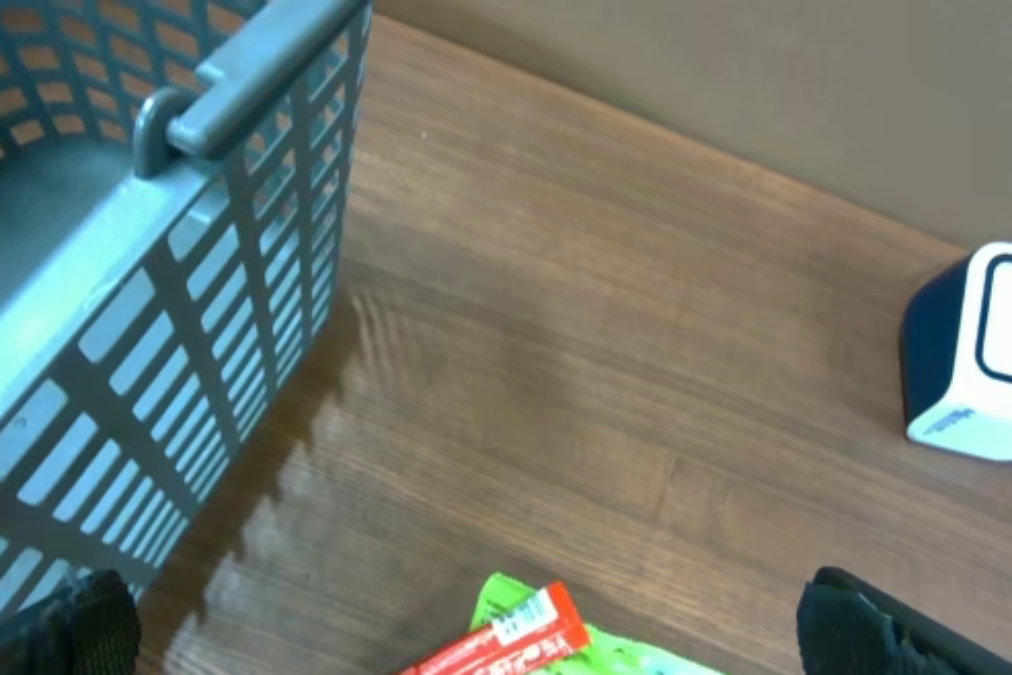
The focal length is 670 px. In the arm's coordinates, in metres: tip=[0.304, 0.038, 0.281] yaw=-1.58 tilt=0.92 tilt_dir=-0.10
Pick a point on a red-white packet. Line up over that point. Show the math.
Red-white packet: pixel (536, 634)
Going straight down, the gripper lands at: (399, 673)
Gap right in the picture: about 0.067 m
Gap up in the picture: about 0.019 m
Picture right, in the arm's axes = (cos(yaw), sin(yaw)) = (cos(-1.58), sin(-1.58)) = (-0.009, -1.000)
Picture up, in the arm's axes = (-sin(yaw), cos(yaw)) = (1.000, -0.009)
Move = gap right * picture right + gap up * picture up = 0.067 * (-0.009, -1.000) + 0.019 * (1.000, -0.009) = (0.018, -0.067) m
New position = tip + move = (0.304, 0.038) + (0.018, -0.067) = (0.322, -0.029) m
Distance to move = sqrt(0.018^2 + (-0.067)^2) = 0.069 m
Lined up before the move (within 0.02 m)? 0.069 >= 0.02, so no
